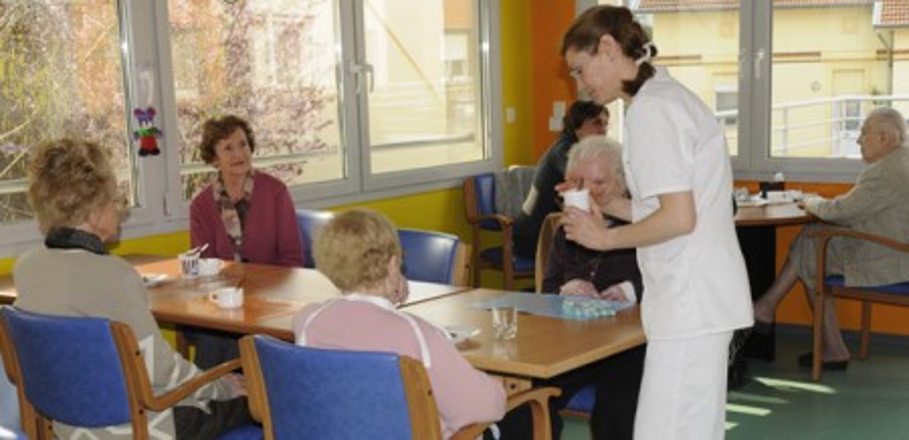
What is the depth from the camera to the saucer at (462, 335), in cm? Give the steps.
Edges: (444, 330), (480, 330)
Physical size across the line of sight ≈ 9.1 cm
Size in the image = 480 − 444 = 36 px
Focal length ≈ 1120 px
Depth = focal length × physical size ÷ size in the image = 1120 × 9.1 ÷ 36 = 283.1 cm
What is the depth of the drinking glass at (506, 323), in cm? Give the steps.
Edges: (504, 306), (504, 340)
Physical size across the line of sight ≈ 8.5 cm
Size in the image = 340 − 306 = 34 px
Depth = focal length × physical size ÷ size in the image = 1120 × 8.5 ÷ 34 = 280.0 cm
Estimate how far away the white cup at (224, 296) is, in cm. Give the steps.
Edges: (209, 298), (243, 298)
Physical size across the line of sight ≈ 10.5 cm
Size in the image = 243 − 209 = 34 px
Depth = focal length × physical size ÷ size in the image = 1120 × 10.5 ÷ 34 = 345.9 cm
